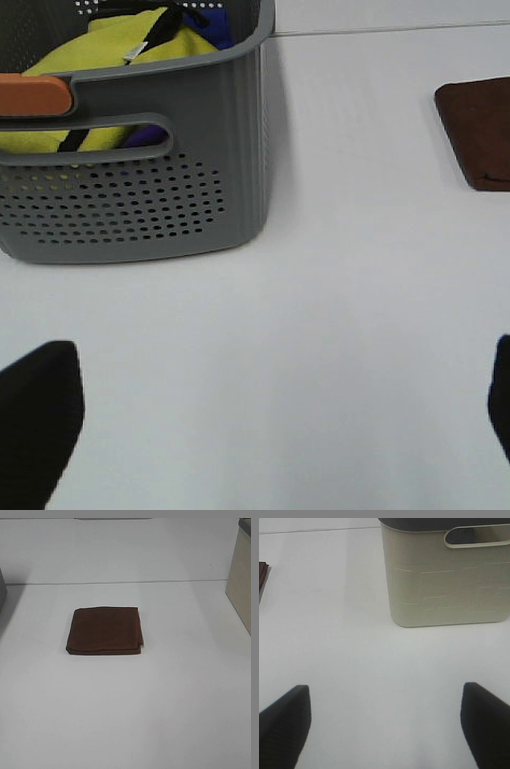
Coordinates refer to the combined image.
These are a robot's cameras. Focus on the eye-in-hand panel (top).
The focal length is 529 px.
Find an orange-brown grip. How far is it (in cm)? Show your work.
Position in the image: (8, 95)
Endpoints: (7, 117), (8, 74)
Apparent span = √((8 - 7)² + (117 - 74)²) = 43 px
Physical span ≈ 2.3 cm
Distance = focal length × physical span / apparent span = 529 × 2.3 / 43 = 28.3 cm
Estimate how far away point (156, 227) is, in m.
0.397
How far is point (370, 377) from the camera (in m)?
0.368
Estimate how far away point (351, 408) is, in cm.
35.5
